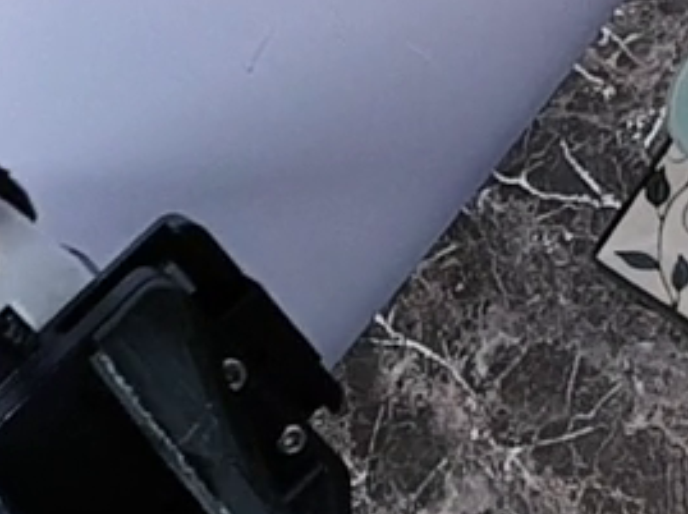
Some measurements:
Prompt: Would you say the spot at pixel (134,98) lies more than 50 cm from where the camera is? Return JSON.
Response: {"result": true}

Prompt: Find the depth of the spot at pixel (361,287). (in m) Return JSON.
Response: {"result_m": 0.810}

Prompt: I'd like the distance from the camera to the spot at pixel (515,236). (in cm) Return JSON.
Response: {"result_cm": 68.8}

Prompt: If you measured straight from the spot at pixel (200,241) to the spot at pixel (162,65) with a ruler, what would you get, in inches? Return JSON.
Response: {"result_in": 20.3}

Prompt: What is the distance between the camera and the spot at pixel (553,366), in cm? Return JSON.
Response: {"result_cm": 59.2}

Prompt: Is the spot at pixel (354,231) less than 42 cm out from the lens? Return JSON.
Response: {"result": false}

